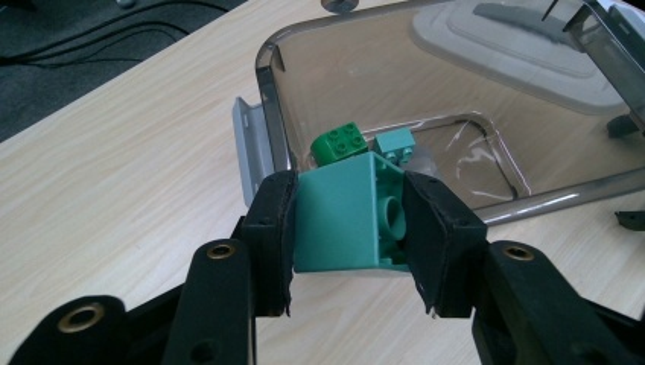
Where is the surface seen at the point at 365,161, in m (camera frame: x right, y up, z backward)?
(0.012, 0.006, -0.092)

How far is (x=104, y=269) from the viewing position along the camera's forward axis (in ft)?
0.95

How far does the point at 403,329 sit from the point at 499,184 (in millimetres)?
160

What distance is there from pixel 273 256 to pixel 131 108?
368mm

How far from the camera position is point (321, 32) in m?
0.23

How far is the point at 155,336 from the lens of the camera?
0.210 ft

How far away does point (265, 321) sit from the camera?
0.877 feet

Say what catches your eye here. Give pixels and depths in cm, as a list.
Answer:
- small teal block [394, 142]: 29.2 cm
- dark green block [339, 142]: 30.3 cm
- teal-green block [346, 221]: 9.0 cm

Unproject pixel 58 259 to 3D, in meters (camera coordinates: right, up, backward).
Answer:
(-0.238, -0.069, -0.296)

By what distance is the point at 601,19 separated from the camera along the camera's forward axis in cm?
22.6

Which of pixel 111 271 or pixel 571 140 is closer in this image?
pixel 111 271

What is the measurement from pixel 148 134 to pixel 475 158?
0.34m

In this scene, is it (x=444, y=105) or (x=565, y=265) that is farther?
(x=444, y=105)

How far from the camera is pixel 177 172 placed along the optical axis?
32.9 cm

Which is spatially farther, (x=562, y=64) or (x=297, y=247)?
(x=562, y=64)

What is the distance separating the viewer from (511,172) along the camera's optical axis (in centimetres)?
31.5

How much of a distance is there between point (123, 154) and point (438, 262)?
1.166ft

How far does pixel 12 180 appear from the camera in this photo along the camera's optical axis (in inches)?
13.12
